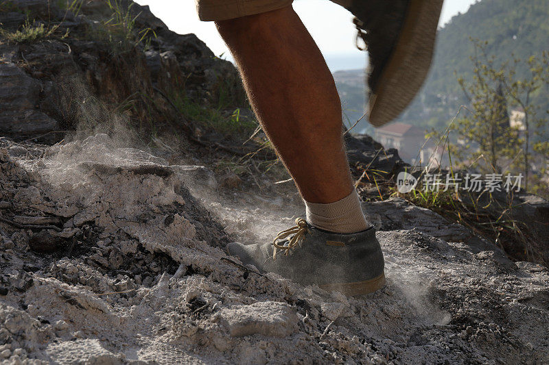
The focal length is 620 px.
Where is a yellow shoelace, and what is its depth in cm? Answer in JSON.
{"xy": [294, 239], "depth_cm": 111.1}
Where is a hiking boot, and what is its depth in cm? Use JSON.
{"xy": [319, 259], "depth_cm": 107.5}
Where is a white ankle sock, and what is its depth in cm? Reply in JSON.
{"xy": [337, 215], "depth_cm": 105.0}
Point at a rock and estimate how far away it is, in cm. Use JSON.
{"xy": [260, 319], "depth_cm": 88.8}
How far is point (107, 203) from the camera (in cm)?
111.5
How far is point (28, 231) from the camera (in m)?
1.037
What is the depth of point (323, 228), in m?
1.077
